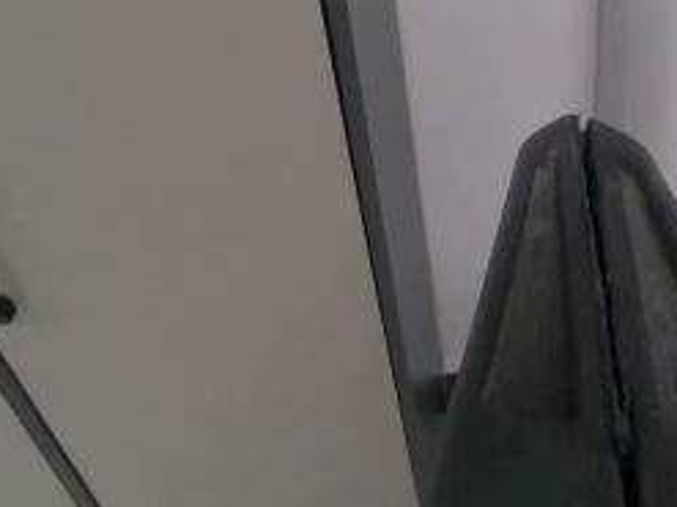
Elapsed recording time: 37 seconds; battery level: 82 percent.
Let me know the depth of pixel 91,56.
about 17.0 inches

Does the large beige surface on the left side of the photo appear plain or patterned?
The large beige surface appears plain, with no visible pattern.

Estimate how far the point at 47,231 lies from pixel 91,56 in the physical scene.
about 4.4 inches

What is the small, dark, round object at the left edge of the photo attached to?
A pale, flat panel

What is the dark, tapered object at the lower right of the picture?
It appears to be the pair of closed fingers of the gripper.

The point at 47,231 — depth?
about 19.8 inches

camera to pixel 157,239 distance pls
about 19.8 inches

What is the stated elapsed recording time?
37 seconds

